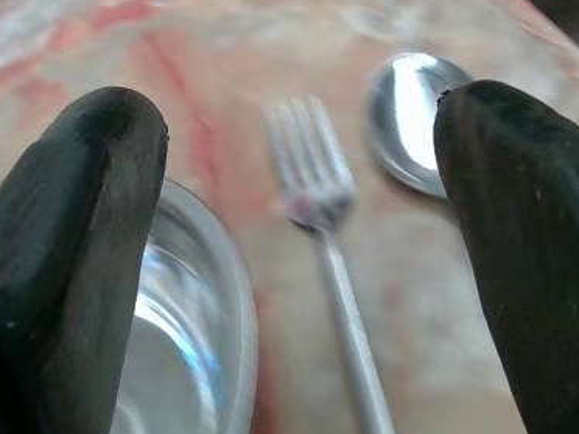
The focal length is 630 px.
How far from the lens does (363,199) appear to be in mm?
197

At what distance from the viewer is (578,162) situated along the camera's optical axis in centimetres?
6.7

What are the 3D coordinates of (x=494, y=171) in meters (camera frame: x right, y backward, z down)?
(0.026, -0.079, -0.006)

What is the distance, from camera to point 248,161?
230mm

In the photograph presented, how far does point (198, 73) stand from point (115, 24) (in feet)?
0.316

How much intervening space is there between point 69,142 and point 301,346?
0.113 meters

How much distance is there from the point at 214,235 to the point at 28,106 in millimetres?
182

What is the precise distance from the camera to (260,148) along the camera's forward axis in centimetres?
23.3

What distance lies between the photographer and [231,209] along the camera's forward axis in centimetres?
21.3

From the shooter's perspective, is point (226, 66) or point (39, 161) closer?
point (39, 161)

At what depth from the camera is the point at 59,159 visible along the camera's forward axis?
6.8 centimetres

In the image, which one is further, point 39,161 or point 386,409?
point 386,409

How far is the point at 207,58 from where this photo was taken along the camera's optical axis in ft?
0.954

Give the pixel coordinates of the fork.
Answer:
(333, 259)

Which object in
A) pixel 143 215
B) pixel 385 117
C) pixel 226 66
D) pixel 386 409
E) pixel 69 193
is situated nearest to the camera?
pixel 69 193

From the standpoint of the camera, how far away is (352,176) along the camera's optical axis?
20.5 centimetres

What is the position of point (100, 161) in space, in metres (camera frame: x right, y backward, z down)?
(-0.021, -0.070, -0.006)

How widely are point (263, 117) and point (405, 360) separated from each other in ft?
0.394
